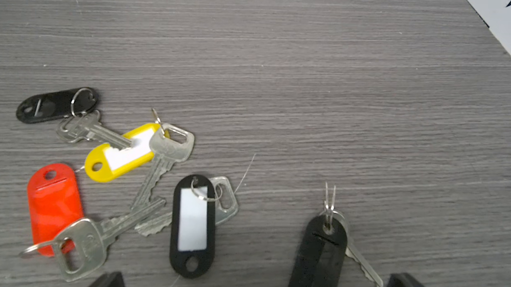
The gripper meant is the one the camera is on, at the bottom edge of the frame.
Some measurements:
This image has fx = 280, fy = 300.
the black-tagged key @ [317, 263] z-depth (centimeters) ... 13.9
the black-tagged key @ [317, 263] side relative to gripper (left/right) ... right
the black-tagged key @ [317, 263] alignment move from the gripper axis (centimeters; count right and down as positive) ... (2.5, 3.2)
